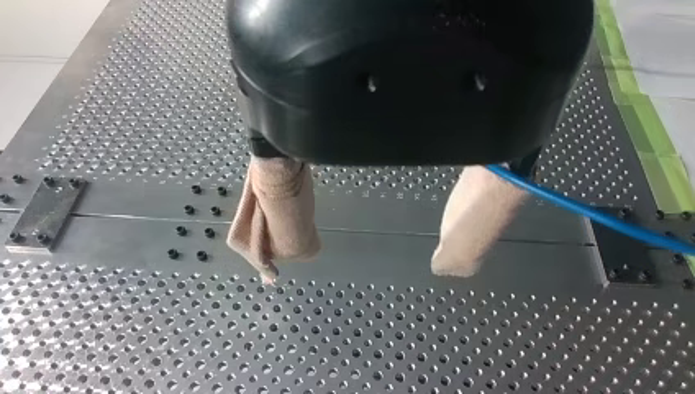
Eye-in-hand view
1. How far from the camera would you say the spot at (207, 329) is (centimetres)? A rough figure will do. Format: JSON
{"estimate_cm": 47}
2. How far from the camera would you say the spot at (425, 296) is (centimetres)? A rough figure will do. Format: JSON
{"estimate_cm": 50}
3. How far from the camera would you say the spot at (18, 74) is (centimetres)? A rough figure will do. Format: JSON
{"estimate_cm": 74}
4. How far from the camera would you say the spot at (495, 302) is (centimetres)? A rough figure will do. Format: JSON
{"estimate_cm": 49}
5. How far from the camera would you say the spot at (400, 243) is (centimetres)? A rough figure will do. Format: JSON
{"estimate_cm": 54}
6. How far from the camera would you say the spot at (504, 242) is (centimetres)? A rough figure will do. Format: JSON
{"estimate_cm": 54}
